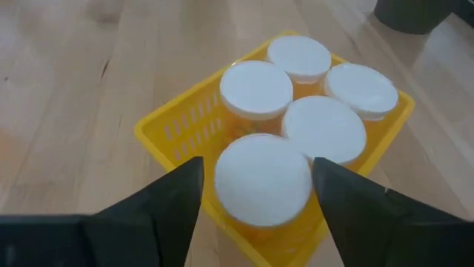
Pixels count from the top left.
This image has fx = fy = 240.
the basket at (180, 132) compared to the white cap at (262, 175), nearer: the white cap
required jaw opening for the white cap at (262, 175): 4.5 cm
